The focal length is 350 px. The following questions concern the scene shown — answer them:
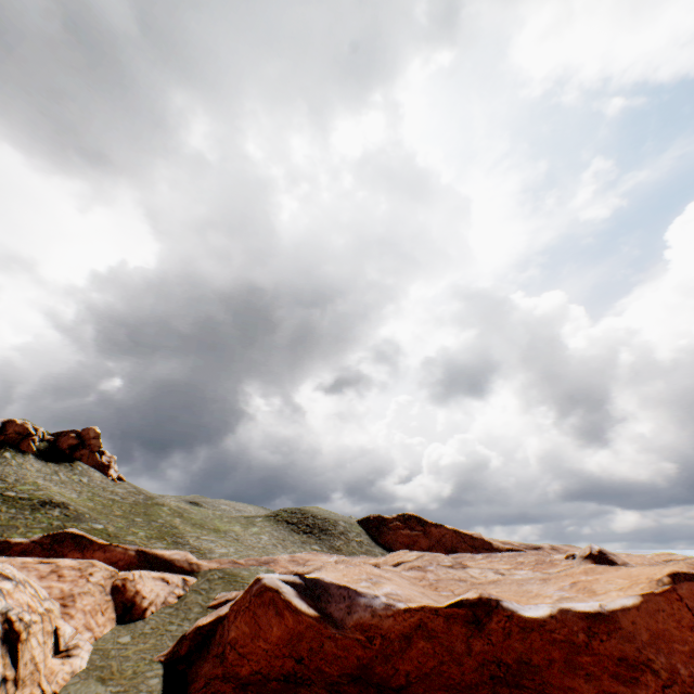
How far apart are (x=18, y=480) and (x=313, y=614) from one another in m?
50.3

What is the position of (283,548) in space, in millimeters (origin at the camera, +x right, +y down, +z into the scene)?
(-8495, 26937, 46469)

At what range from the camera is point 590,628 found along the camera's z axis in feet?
45.6

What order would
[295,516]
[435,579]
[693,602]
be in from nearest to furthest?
[693,602], [435,579], [295,516]

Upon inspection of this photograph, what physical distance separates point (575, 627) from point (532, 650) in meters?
2.02

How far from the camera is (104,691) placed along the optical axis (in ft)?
53.6

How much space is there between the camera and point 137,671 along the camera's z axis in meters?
18.0

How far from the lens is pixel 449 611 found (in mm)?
15492

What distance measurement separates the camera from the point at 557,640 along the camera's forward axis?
14164mm

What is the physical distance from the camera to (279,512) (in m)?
62.0

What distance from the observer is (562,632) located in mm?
14141

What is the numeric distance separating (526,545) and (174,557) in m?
58.4

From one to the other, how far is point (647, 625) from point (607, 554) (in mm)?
21811

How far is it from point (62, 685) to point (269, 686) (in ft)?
31.8

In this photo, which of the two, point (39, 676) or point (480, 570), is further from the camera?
point (480, 570)

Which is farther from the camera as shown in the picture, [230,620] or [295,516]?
[295,516]

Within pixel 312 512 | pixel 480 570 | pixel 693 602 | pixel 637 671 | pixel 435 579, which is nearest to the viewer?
pixel 637 671

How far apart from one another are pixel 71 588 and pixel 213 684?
472 inches

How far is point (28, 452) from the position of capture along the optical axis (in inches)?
2110

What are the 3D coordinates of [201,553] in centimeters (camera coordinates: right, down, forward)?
(-1537, 2177, 3656)

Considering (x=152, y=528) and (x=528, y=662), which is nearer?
(x=528, y=662)

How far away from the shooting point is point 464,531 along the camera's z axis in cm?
5922

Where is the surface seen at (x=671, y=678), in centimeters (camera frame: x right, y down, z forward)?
(1258, 1284, 1345)
